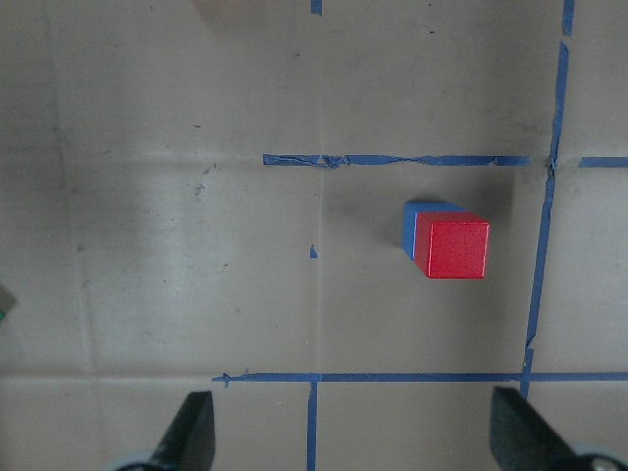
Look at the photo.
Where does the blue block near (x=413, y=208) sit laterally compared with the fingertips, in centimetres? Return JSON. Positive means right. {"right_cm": 8}
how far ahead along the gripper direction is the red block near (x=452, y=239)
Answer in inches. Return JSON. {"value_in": 8}
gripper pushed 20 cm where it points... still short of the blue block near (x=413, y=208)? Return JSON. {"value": true}
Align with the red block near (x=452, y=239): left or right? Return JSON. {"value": "right"}
